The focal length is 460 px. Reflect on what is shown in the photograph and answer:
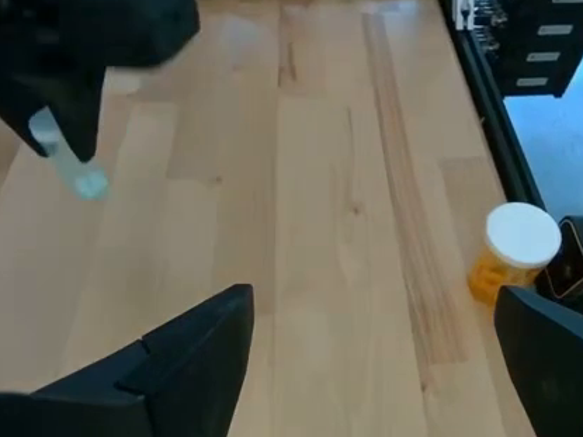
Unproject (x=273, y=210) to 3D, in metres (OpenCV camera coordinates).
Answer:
(-0.014, -0.007, 0.375)

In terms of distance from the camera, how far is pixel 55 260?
36.2cm

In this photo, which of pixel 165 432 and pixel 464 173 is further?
pixel 464 173

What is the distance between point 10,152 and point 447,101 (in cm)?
41.2

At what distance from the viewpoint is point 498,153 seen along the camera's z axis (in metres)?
0.40

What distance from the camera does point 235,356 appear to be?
0.10 meters

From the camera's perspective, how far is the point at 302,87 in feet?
1.52

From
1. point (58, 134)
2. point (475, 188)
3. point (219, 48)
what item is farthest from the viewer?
point (219, 48)

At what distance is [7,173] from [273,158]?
23.2 cm

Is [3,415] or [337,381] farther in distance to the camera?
[337,381]

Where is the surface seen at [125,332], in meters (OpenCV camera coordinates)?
(-0.114, 0.079, 0.322)

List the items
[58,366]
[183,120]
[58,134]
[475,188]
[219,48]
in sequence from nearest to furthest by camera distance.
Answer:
1. [58,134]
2. [58,366]
3. [475,188]
4. [183,120]
5. [219,48]

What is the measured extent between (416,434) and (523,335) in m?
0.21

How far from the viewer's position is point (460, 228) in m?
0.35

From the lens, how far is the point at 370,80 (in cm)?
46.4

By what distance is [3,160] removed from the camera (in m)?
0.43

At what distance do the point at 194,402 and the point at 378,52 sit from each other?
478 millimetres

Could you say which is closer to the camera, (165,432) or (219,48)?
(165,432)

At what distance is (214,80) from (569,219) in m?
0.35

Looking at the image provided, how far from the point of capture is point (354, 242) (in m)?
0.35

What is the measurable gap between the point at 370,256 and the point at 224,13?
37.0cm

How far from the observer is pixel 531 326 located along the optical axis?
0.08 metres

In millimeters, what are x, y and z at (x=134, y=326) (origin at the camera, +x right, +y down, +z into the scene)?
(-109, 76, 324)
